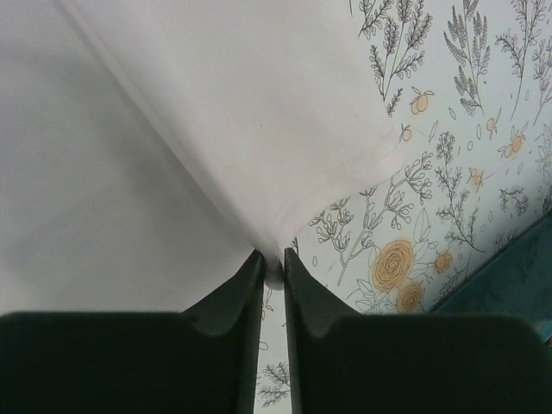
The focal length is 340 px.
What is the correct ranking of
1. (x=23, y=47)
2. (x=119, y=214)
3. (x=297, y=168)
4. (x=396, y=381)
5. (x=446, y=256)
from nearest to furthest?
(x=396, y=381)
(x=23, y=47)
(x=119, y=214)
(x=297, y=168)
(x=446, y=256)

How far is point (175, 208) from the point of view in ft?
0.49

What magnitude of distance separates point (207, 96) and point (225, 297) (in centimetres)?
9.0

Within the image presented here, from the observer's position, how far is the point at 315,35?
0.15 meters

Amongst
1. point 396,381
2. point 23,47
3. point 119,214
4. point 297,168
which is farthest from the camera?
point 297,168

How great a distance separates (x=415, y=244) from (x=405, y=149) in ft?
0.23

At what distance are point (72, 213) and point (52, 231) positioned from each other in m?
0.01

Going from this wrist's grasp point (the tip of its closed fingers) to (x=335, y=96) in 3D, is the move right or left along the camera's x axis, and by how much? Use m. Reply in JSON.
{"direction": "right", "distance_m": 0.031}

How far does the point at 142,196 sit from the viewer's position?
142mm

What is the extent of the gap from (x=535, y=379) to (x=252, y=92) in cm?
14.4

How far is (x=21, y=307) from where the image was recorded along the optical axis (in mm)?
134

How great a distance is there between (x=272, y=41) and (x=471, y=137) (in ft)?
0.53

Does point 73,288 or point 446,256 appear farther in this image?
point 446,256

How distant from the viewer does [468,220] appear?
10.21 inches

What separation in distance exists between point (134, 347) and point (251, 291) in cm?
6.5

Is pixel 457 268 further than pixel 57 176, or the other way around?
pixel 457 268

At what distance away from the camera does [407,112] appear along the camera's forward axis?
0.20 meters

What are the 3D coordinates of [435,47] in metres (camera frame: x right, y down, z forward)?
(0.090, -0.092, 0.190)

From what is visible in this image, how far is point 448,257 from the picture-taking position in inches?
10.32

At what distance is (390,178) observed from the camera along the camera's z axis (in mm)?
206

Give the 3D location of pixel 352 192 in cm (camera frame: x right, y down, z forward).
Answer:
(4.4, -1.0, 19.4)

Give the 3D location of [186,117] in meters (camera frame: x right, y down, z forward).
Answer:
(-0.037, -0.038, 0.139)

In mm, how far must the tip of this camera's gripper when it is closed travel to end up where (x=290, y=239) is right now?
36

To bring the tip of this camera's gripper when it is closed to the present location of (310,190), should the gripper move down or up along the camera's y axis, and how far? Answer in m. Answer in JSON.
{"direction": "up", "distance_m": 0.030}

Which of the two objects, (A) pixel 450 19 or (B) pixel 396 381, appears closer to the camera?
(B) pixel 396 381

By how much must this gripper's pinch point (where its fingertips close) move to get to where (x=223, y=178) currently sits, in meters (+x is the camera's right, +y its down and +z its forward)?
(-0.022, -0.034, 0.005)

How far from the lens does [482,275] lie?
0.27 m
